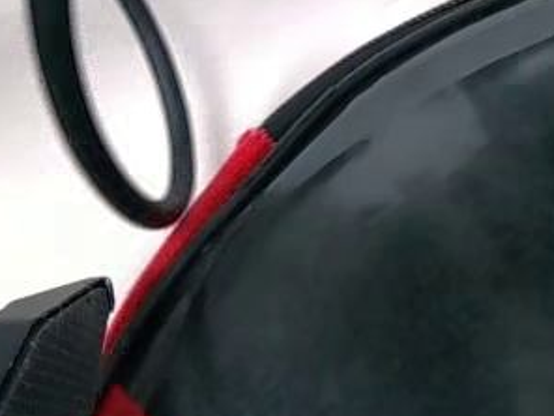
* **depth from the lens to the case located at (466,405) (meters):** 0.102
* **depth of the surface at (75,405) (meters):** 0.084
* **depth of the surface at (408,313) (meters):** 0.112
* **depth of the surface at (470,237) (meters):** 0.119
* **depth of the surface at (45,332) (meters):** 0.078
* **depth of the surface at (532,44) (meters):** 0.139
